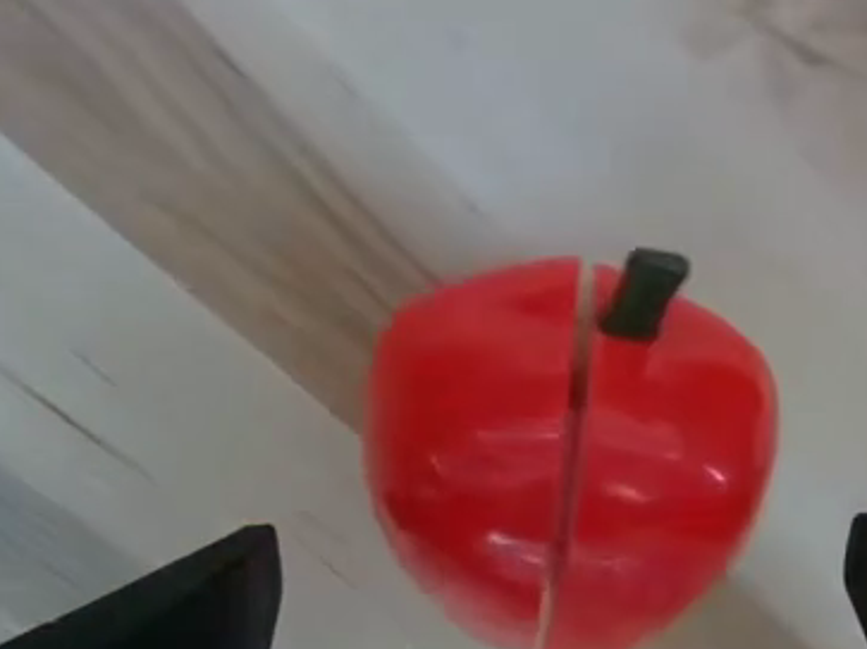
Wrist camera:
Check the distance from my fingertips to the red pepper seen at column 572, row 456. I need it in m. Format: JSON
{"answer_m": 0.023}
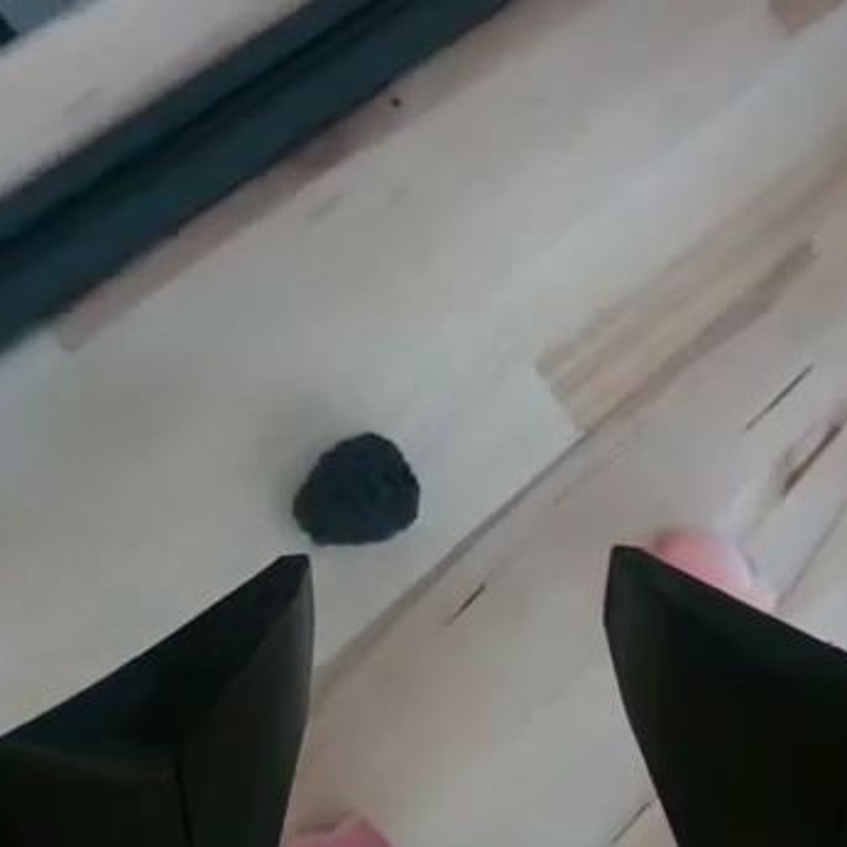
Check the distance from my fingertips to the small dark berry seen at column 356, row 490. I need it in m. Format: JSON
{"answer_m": 0.061}
